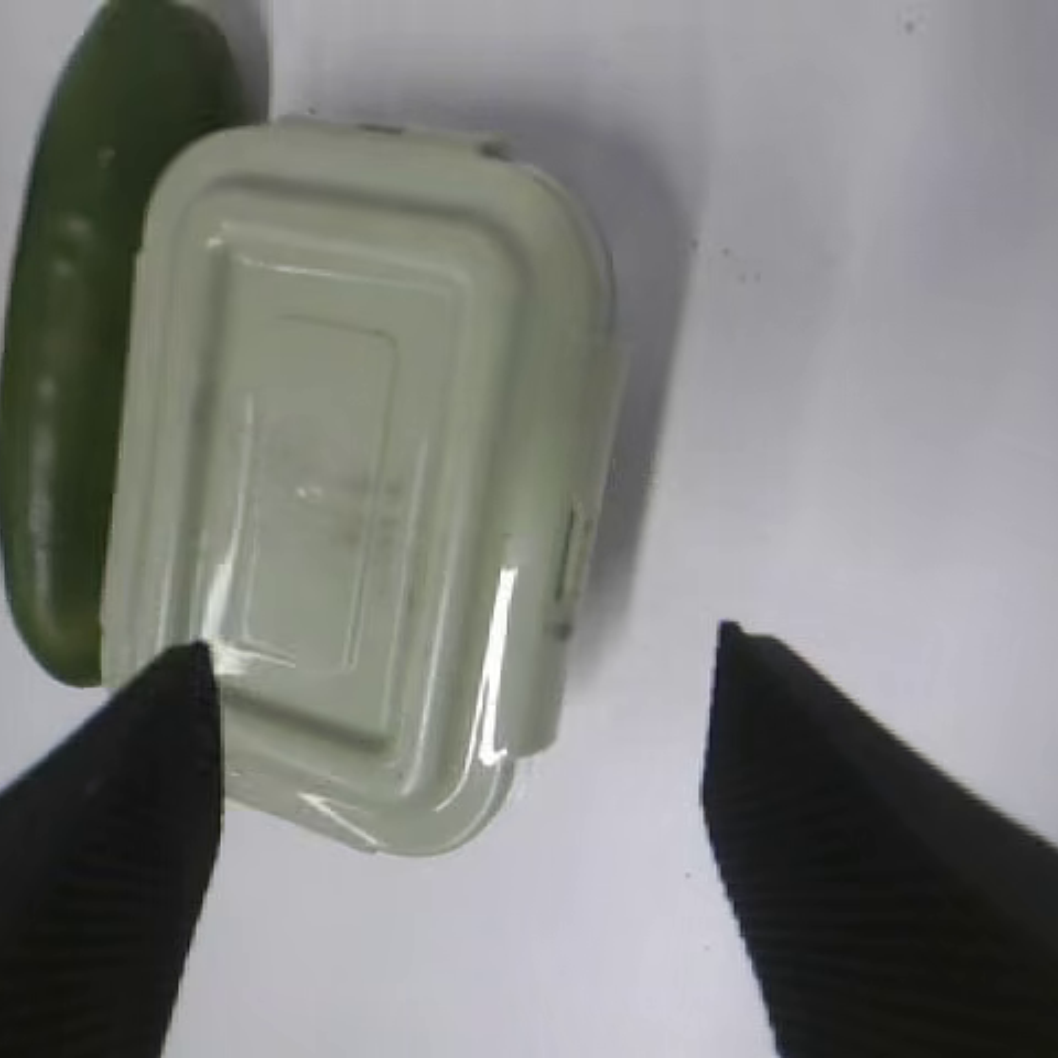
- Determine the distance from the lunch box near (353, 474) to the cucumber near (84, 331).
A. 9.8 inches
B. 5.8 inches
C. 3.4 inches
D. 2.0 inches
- C.
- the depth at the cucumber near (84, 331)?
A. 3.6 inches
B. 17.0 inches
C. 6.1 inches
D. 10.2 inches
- D.
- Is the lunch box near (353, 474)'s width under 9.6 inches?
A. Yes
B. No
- A.
